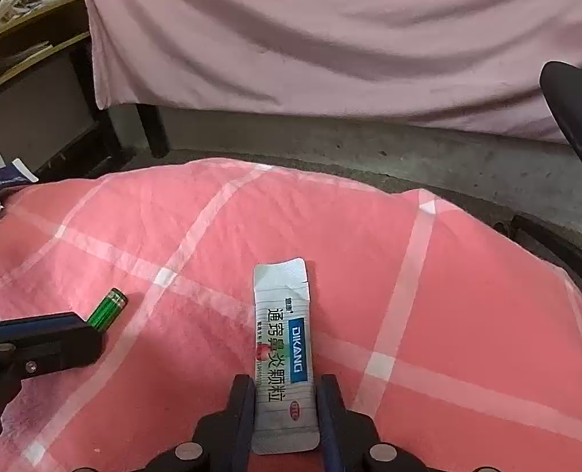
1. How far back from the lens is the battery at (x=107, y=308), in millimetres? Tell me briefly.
Roughly 145 mm.
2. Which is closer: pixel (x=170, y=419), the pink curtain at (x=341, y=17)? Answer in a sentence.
The nearer one is pixel (x=170, y=419).
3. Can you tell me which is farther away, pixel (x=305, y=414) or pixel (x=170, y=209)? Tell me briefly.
Pixel (x=170, y=209).
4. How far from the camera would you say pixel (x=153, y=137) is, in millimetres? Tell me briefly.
About 1247 mm.
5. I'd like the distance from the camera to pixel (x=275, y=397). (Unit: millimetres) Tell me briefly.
Roughly 112 mm.
